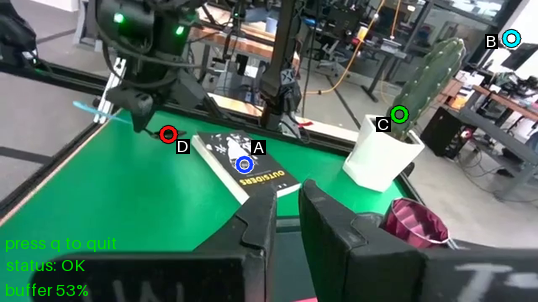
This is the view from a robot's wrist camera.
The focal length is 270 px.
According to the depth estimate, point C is 22.8 inches from the camera.
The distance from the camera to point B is 164.6 inches.
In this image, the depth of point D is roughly 23.0 inches.
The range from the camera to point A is 21.7 inches.
